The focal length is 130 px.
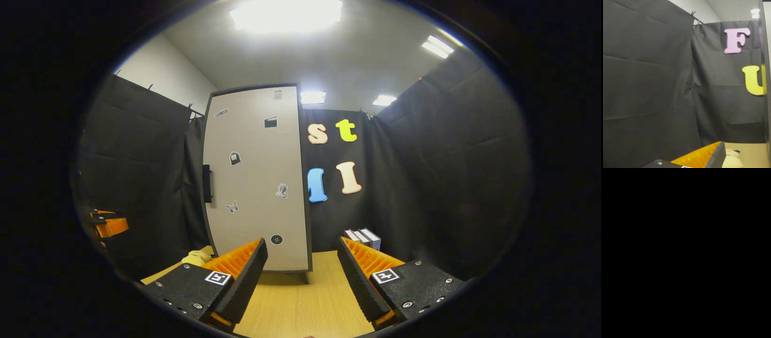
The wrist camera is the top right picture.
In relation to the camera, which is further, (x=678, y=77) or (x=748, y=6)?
(x=748, y=6)

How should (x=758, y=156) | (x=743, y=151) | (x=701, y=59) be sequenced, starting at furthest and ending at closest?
(x=701, y=59)
(x=743, y=151)
(x=758, y=156)

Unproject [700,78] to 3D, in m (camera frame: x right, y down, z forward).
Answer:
(0.125, -0.063, 1.196)

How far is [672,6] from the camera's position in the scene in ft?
3.569

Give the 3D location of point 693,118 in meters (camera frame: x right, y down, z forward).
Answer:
(0.037, 0.354, 1.149)

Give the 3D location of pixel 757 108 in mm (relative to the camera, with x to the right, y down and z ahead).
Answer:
(543, 239, 890)

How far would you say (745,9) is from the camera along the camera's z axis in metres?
2.400

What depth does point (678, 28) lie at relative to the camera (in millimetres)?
1184

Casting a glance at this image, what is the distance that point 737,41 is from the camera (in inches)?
46.97

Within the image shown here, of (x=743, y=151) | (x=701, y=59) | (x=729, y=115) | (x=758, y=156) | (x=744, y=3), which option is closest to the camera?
(x=758, y=156)

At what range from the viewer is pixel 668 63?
3.491 feet

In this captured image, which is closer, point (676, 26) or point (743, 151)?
point (743, 151)

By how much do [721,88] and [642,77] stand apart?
648 millimetres

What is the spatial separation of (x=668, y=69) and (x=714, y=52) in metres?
0.519

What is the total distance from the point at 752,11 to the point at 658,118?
316.5 centimetres

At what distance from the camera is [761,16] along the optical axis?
0.408 metres

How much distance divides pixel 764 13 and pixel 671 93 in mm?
888

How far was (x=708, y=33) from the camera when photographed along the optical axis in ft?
4.282

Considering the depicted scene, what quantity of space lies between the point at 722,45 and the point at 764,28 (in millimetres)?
873

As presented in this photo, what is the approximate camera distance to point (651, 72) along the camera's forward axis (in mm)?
926

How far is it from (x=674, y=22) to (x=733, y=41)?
661 mm

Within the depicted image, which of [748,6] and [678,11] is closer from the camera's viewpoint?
[678,11]

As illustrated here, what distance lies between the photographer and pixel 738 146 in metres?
0.790
